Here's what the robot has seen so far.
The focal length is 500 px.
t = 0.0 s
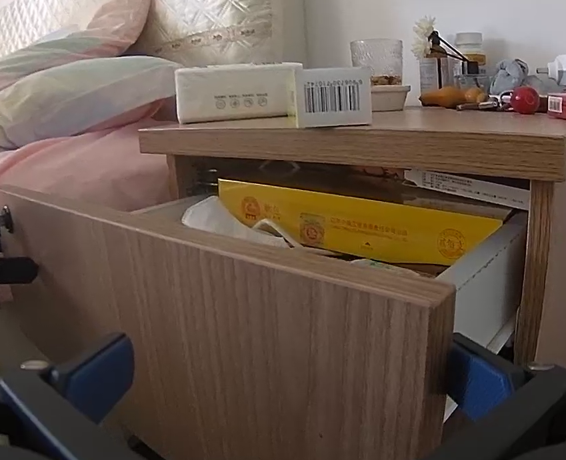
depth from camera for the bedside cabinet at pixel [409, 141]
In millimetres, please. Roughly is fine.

289 millimeters.

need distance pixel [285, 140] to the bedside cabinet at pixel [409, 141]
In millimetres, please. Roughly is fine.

99 millimeters.

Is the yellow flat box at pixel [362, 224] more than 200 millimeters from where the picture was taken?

Yep.

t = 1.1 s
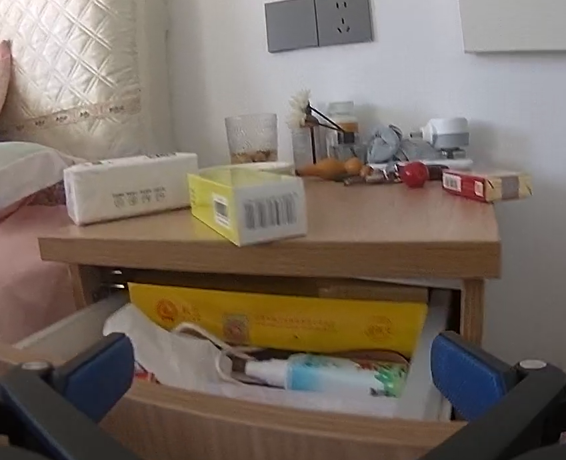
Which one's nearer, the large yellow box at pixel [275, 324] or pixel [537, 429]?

Pixel [537, 429].

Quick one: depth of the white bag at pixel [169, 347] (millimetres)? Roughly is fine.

403 millimeters.

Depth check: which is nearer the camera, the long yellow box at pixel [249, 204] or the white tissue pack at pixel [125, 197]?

The long yellow box.

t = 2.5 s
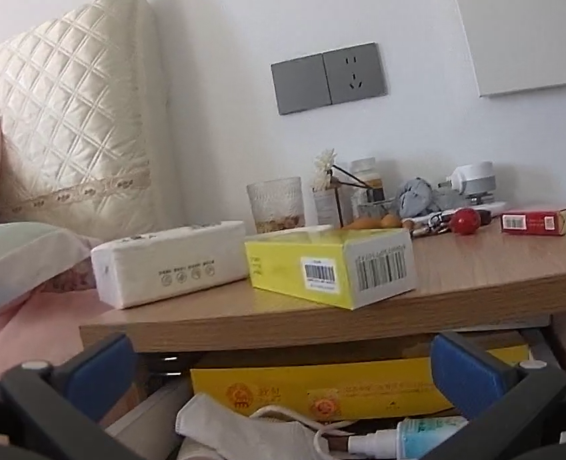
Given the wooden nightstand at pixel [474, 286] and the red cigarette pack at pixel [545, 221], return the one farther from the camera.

The red cigarette pack.

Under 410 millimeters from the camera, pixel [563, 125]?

Nope.

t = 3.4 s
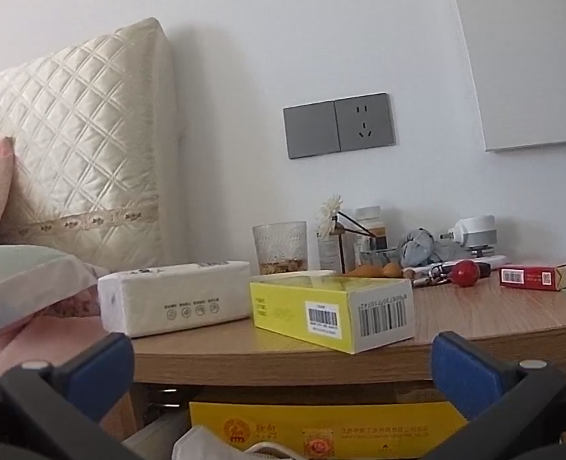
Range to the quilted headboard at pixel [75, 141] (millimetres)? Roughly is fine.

746 millimeters.

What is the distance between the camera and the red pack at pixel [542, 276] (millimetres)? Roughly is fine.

404 millimeters.

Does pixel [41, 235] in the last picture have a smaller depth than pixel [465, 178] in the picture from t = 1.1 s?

Nope.

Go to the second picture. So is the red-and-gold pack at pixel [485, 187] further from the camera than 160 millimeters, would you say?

Yep.

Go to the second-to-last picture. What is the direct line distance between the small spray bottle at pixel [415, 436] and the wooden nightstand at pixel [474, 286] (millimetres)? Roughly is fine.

114 millimeters.

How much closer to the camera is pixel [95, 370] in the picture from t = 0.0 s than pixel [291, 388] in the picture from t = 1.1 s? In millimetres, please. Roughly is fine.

261 millimeters.

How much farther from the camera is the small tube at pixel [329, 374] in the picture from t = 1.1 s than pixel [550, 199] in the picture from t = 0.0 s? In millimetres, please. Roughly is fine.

104 millimeters.

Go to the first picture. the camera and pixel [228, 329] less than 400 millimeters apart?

Yep.

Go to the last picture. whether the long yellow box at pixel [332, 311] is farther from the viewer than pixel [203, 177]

Nope.

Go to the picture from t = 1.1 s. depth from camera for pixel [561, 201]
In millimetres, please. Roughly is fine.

668 millimeters.

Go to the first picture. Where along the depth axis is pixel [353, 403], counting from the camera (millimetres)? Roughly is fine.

128 millimeters.

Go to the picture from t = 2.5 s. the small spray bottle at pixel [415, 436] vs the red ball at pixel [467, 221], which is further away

The red ball.

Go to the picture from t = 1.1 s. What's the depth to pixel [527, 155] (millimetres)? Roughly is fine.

673 millimeters.

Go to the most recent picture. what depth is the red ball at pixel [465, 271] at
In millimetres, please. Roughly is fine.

508 millimeters.

